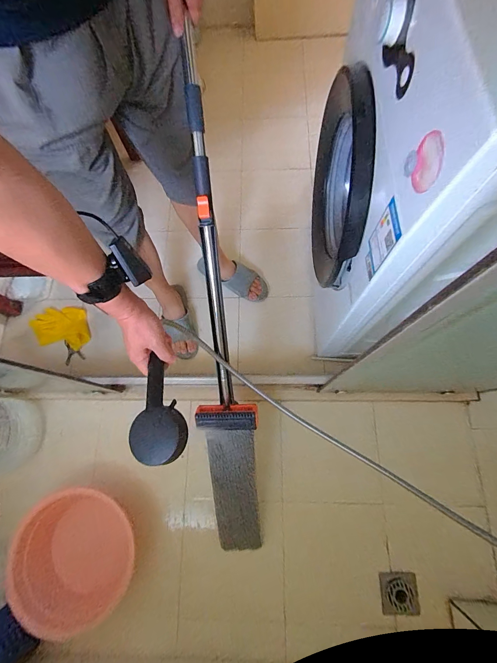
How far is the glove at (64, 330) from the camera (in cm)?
112.7
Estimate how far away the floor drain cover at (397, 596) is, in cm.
84.4
